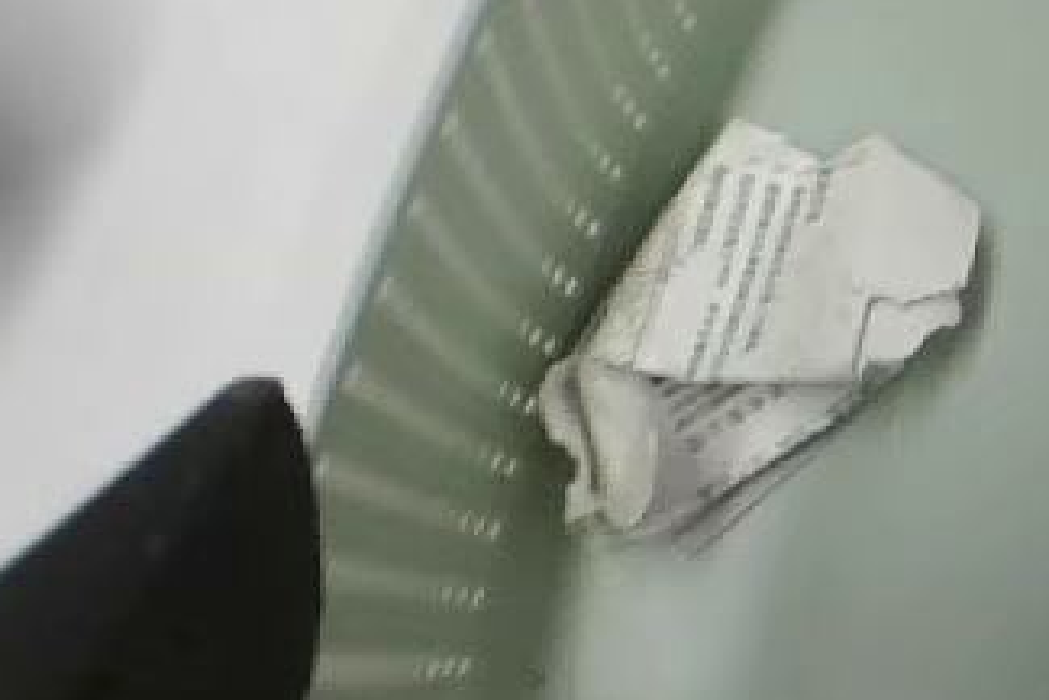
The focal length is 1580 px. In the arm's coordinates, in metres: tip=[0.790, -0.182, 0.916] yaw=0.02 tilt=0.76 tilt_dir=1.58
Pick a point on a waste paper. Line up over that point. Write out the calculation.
Waste paper: at (753, 317)
Going straight down, the gripper lands at: (722, 612)
Error right in the image ~ 0.005 m
Error up in the image ~ 0.044 m
Image right, in the arm's axes = (cos(yaw), sin(yaw)) = (cos(0.02), sin(0.02)) = (1.000, 0.020)
Image up, in the arm's axes = (-sin(yaw), cos(yaw)) = (-0.020, 1.000)
Move = error right * image right + error up * image up = 0.005 * (1.000, 0.020) + 0.044 * (-0.020, 1.000) = (0.004, 0.044) m
Target = tip + move = (0.790, -0.182) + (0.004, 0.044) = (0.794, -0.138) m
Length of the move = sqrt(0.004**2 + 0.044**2) = 0.044 m
Lined up to begin with (within 0.02 m)? 0.044 >= 0.02, so no
